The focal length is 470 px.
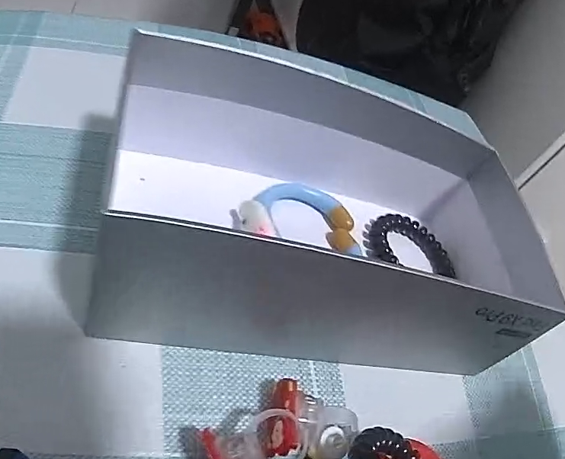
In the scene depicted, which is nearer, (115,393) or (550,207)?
(115,393)

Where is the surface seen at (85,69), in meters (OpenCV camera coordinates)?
(-0.101, -0.092, 0.231)

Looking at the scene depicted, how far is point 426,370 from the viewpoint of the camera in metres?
0.196

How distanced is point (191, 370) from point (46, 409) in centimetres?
5.0

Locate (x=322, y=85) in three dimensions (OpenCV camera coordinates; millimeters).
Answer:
(19, -61, 192)

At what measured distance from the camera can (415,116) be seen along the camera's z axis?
208mm

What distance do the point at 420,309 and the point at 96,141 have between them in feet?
0.501

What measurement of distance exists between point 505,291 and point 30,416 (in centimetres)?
20.3

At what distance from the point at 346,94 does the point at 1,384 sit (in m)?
0.172

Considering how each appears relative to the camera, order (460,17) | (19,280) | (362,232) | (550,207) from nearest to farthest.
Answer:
(19,280) → (362,232) → (460,17) → (550,207)

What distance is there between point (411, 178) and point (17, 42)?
22.9 cm

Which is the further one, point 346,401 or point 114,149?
point 346,401

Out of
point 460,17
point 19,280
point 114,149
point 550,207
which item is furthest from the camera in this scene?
point 550,207

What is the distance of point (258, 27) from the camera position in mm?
1109

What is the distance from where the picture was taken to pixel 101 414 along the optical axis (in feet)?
0.419

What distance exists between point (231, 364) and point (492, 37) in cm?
48.9

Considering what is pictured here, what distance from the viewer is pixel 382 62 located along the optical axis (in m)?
0.508

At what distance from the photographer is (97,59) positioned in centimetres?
24.2

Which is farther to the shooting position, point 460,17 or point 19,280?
point 460,17

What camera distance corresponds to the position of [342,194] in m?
0.240

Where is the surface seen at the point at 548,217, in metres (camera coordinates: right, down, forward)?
(0.349, -0.035, 0.546)

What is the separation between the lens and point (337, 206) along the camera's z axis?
0.222m

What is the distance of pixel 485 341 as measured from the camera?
17.6cm
